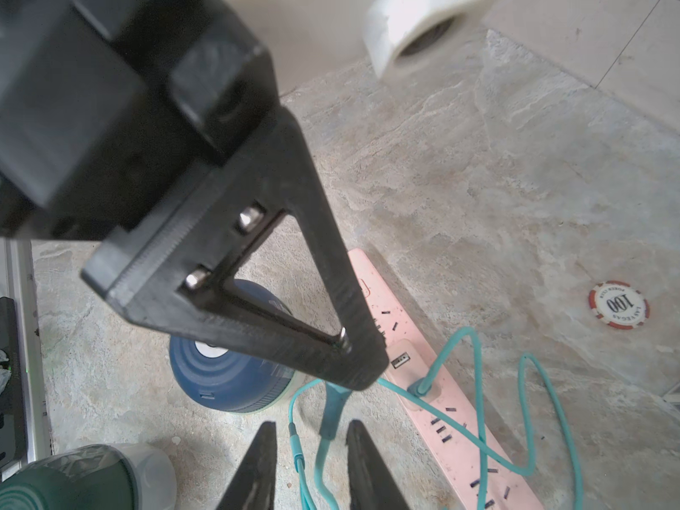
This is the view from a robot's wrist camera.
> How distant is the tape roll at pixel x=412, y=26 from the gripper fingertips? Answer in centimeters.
12.5
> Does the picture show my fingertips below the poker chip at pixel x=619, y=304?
yes
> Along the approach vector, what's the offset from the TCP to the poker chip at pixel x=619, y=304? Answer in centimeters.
14.9
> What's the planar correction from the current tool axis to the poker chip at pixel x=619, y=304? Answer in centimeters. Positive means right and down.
26.6, 4.6
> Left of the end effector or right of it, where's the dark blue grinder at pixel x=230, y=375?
left
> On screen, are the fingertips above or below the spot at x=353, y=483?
above
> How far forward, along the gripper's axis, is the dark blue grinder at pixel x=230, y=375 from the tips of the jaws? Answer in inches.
2.7
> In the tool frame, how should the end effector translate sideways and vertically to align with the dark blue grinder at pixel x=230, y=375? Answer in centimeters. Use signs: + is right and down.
-5.0, 4.4
